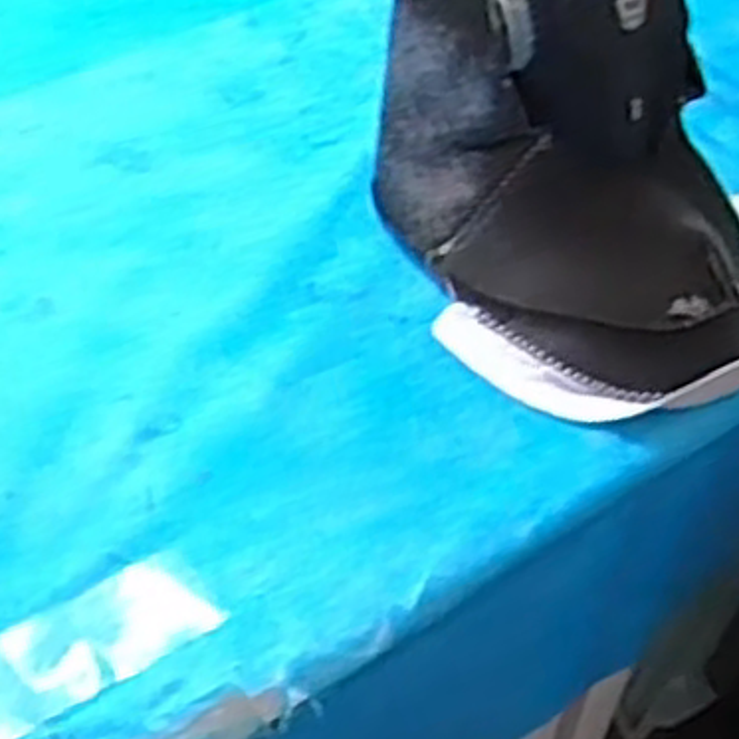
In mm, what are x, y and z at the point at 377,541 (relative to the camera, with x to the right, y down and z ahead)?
(3, 75, 571)

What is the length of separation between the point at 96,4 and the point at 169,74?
0.277 feet

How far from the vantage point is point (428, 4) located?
668 mm

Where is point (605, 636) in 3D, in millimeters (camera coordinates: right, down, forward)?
(153, 173, 843)

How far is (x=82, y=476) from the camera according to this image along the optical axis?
58.8 centimetres

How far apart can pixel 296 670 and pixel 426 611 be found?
6.6cm

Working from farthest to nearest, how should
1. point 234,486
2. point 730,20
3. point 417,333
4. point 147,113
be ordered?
point 730,20, point 147,113, point 417,333, point 234,486

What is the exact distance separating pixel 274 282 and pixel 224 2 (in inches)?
10.48

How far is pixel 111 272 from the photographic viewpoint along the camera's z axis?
26.98 inches

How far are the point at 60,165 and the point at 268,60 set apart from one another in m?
0.159

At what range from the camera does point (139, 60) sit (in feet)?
2.673

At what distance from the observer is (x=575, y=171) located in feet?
2.096

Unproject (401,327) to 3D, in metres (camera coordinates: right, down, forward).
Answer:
(0.016, -0.021, 0.669)

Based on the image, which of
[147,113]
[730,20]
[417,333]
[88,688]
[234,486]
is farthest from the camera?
[730,20]

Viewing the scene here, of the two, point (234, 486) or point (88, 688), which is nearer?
point (88, 688)

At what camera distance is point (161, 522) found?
0.573 metres

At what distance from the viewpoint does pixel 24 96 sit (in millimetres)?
782

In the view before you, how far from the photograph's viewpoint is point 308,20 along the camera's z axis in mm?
858

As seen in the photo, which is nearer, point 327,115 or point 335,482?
point 335,482

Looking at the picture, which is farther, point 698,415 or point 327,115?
point 327,115

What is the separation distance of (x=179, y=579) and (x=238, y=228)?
0.754 ft

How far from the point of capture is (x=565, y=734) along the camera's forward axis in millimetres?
916

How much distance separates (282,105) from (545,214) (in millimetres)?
216
